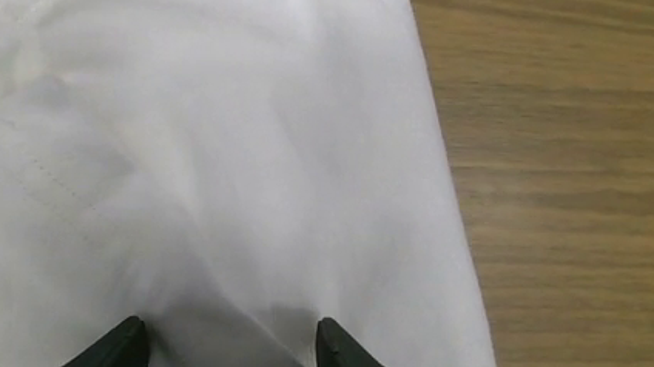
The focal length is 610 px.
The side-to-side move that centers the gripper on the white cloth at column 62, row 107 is 3.8 centimetres to the left.
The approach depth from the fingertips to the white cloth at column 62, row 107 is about 3.6 centimetres.
